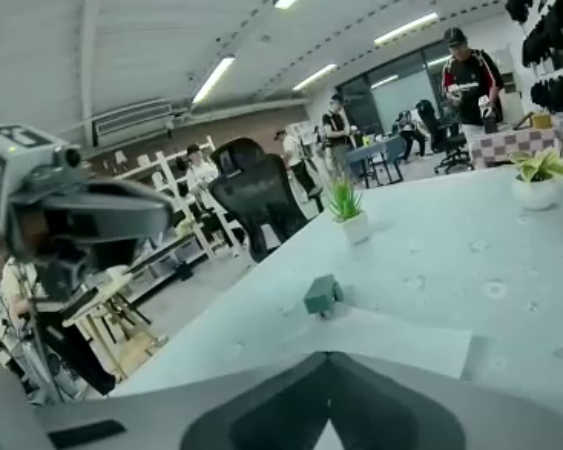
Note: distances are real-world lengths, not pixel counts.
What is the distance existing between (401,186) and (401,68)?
5637 millimetres

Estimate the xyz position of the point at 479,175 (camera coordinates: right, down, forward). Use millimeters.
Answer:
(422, -115, 383)

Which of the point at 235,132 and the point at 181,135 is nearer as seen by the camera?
the point at 181,135

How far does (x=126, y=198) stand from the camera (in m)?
0.177

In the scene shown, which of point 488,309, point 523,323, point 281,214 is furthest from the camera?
point 281,214

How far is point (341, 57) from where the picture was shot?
4.561 metres

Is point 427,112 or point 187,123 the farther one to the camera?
point 187,123

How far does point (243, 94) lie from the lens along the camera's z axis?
501.1cm

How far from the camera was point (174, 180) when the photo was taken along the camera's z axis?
3.905 meters

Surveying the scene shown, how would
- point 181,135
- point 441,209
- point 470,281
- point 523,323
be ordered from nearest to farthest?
point 523,323 < point 470,281 < point 441,209 < point 181,135

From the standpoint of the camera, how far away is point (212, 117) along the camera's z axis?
461.3 centimetres

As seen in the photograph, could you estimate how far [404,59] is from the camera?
13.666 feet

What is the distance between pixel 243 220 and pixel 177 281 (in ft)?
9.160

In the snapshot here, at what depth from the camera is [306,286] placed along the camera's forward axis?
31.4 cm

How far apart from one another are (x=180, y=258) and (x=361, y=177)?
3363 millimetres

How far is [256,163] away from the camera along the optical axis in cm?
128.8

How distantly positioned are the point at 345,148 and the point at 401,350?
352.2 centimetres

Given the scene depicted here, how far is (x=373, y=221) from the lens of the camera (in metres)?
0.418

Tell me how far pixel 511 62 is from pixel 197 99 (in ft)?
19.666

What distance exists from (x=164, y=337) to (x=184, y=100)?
4105 mm

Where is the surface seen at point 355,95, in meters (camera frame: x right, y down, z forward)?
(1.671, -3.158, 5.014)

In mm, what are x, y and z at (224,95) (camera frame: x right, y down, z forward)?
(-1316, -2814, 4814)

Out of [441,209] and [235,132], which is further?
[235,132]
